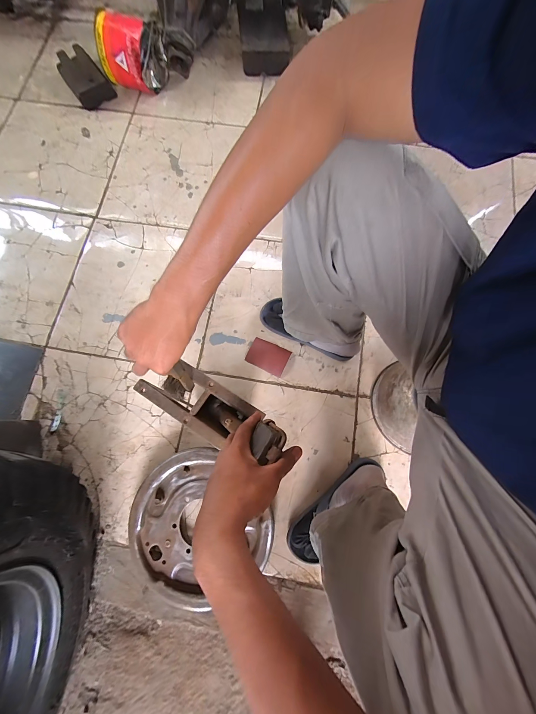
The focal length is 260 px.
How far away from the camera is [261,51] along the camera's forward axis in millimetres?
790

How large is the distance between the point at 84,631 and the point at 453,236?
962 mm

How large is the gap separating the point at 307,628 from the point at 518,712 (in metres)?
0.515

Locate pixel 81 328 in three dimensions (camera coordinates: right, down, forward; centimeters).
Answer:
(-49.0, -7.4, 69.1)

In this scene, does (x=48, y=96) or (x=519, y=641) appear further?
(x=48, y=96)

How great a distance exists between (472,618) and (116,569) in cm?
67.6

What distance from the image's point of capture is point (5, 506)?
31.5 centimetres

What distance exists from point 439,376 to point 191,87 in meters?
1.125

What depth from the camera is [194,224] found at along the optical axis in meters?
0.240

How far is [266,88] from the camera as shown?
837mm

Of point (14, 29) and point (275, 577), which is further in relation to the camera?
point (14, 29)

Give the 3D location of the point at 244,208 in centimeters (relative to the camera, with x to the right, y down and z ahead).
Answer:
(-2.1, -13.1, 23.1)

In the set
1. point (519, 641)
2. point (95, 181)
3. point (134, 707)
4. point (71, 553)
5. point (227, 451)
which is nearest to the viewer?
point (519, 641)

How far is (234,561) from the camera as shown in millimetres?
206

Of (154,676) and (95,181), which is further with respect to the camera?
(95,181)

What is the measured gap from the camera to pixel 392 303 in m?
0.339

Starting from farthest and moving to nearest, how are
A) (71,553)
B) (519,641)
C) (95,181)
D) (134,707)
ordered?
1. (95,181)
2. (134,707)
3. (71,553)
4. (519,641)

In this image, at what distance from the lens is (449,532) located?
0.260m

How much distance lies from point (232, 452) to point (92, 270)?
71.5cm

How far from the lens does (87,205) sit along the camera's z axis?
76.7 cm

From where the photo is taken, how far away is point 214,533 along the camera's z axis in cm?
22.1

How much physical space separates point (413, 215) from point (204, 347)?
1.756ft

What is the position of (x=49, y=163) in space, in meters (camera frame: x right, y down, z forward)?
(-0.660, -0.583, 0.794)
